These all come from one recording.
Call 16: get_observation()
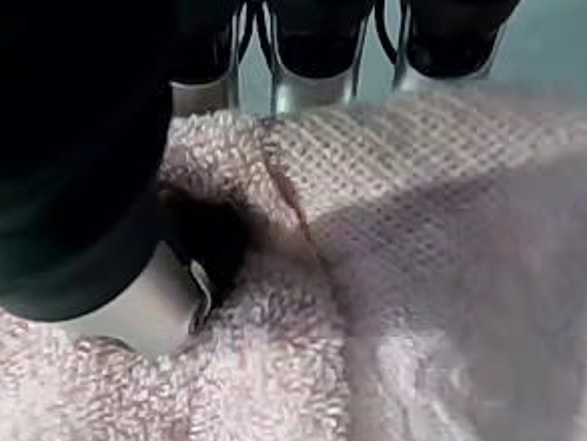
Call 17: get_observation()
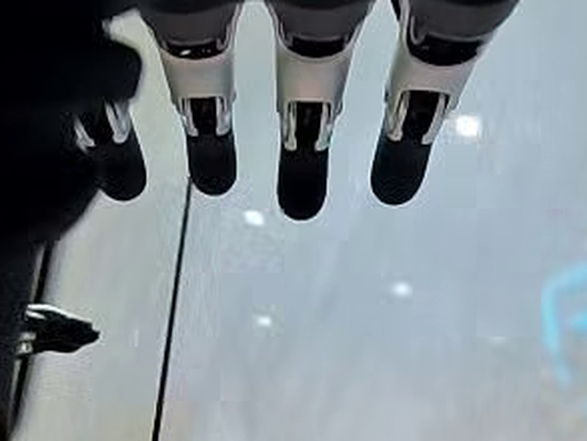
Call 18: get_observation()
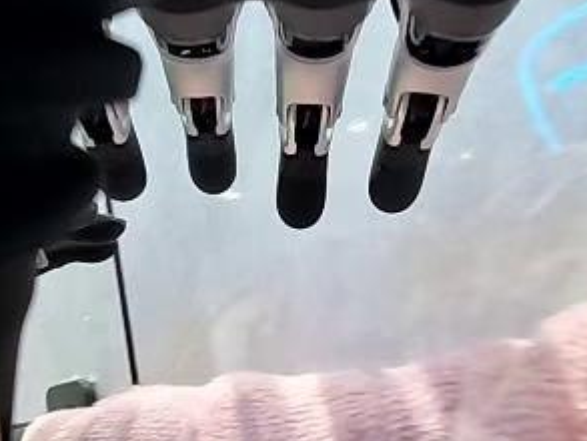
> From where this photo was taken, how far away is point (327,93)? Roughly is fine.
16 centimetres
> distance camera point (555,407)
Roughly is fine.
11 centimetres
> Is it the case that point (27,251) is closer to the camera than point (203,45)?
yes
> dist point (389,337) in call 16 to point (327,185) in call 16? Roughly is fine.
3 centimetres
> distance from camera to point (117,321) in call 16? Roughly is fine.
8 centimetres
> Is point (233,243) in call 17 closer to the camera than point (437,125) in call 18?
no
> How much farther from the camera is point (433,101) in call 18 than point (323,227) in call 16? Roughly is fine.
4 centimetres
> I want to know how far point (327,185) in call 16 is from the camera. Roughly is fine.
11 centimetres
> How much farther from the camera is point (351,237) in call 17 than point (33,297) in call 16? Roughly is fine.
26 centimetres
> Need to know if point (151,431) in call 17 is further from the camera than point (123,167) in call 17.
yes
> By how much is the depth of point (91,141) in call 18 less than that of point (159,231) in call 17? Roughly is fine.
30 centimetres
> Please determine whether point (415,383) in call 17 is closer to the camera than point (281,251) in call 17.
yes
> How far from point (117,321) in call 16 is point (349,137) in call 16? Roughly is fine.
5 centimetres
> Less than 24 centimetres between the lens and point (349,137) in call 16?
yes
